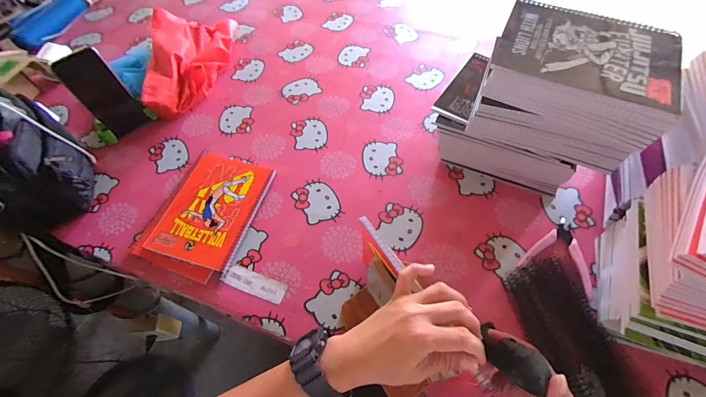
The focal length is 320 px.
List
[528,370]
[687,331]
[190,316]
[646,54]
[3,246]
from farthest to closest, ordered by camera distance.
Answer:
1. [190,316]
2. [3,246]
3. [646,54]
4. [687,331]
5. [528,370]

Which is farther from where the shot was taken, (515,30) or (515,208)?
(515,208)

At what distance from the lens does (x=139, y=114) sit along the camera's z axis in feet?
2.330

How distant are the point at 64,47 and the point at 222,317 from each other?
95.9 cm

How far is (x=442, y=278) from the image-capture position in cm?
48.6

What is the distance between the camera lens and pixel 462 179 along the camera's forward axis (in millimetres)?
574

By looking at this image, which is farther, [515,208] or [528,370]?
[515,208]

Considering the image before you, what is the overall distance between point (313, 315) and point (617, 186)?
0.485 meters

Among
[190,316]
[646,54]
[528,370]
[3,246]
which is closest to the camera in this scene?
[528,370]

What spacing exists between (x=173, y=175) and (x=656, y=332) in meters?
0.760

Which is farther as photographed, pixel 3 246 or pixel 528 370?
pixel 3 246

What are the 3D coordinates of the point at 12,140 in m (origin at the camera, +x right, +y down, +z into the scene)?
(-0.516, -0.088, 0.491)

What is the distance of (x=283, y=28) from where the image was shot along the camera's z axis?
84.3 cm

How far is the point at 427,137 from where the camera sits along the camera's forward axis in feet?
2.064

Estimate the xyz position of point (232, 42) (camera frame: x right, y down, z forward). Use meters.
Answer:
(-0.293, -0.378, 0.786)

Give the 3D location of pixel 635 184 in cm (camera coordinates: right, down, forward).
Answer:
(38.5, -1.9, 44.2)

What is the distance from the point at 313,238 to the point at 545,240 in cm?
36.5

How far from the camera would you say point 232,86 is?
736 millimetres

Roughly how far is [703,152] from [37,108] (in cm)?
92.3

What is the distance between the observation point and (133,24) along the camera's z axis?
3.057ft

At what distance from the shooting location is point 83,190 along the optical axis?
1.860ft

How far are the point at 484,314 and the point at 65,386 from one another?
1.325m

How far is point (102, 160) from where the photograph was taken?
2.126 ft
